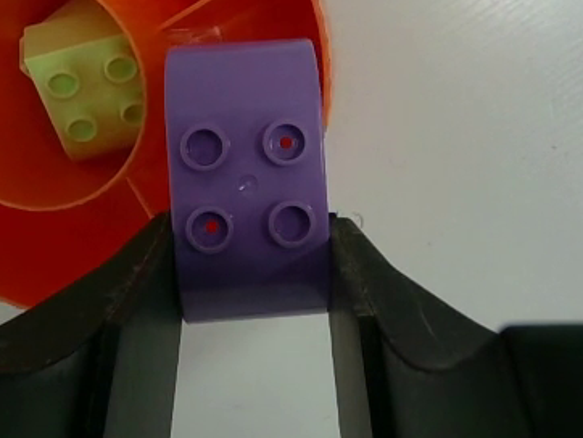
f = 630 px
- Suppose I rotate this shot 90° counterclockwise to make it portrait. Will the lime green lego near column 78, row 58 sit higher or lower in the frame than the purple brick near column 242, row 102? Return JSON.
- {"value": "lower"}
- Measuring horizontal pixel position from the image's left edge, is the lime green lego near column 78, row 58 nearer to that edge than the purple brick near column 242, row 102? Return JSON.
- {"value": "yes"}
